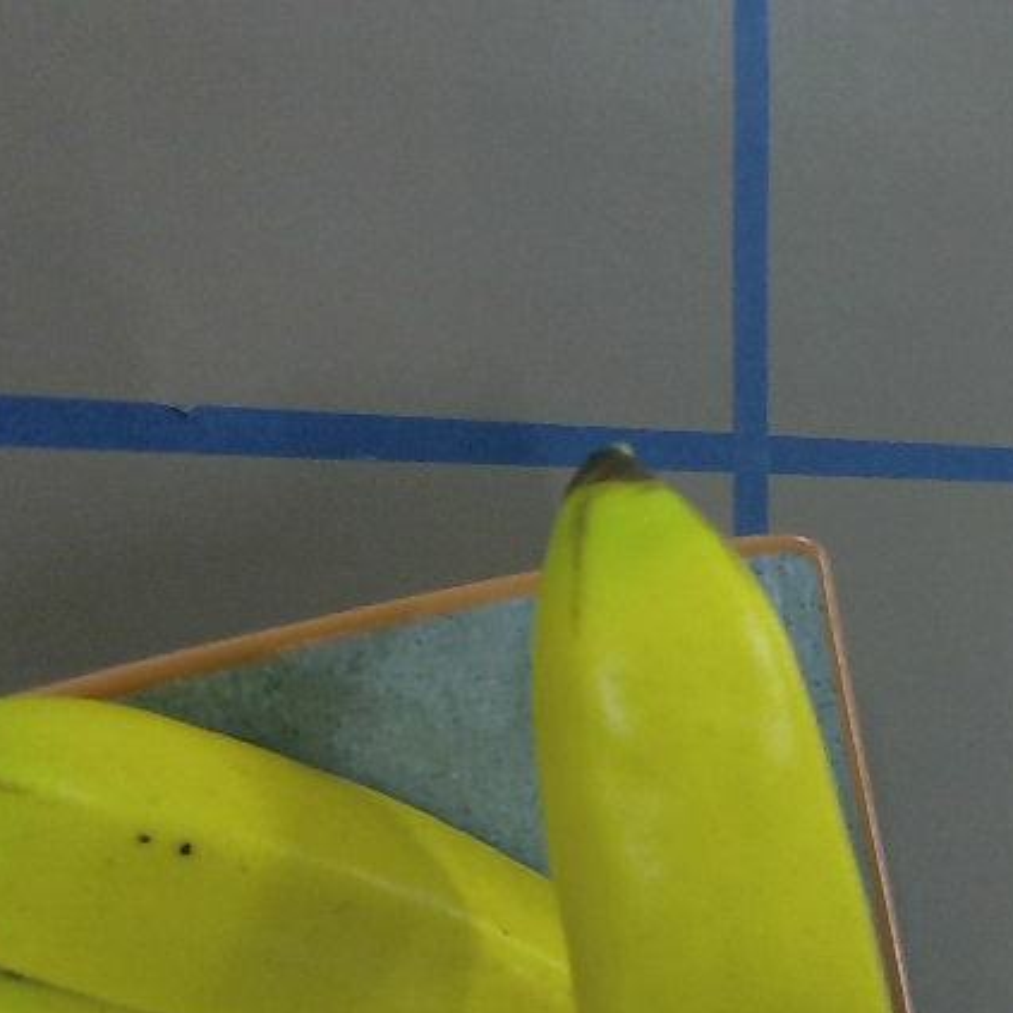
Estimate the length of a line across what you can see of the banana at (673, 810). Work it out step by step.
Real span ~ 3.3 cm
Edge pixels: (549, 830), (835, 785)
Span in pixels = sqrt((835 - 549)**2 + (830 - 785)**2) = 290 px
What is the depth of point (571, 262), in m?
0.264
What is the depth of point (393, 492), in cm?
24.8
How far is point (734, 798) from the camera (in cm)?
12.1
